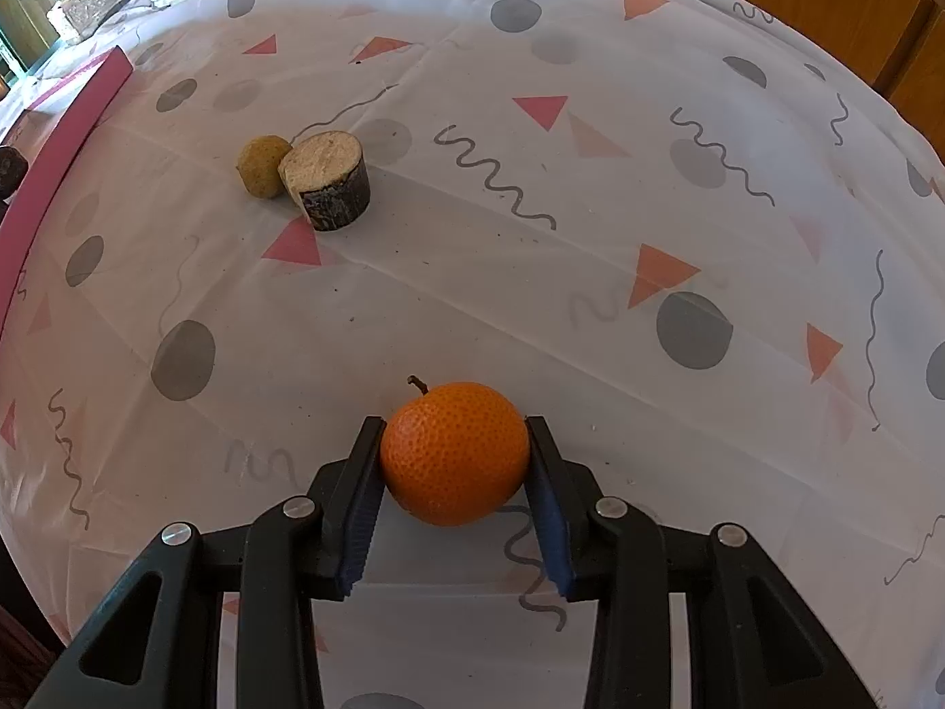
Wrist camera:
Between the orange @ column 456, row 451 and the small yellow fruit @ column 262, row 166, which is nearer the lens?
the orange

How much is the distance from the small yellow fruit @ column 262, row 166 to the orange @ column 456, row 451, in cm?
approx. 13.0 cm

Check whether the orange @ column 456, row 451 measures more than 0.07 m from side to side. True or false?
false

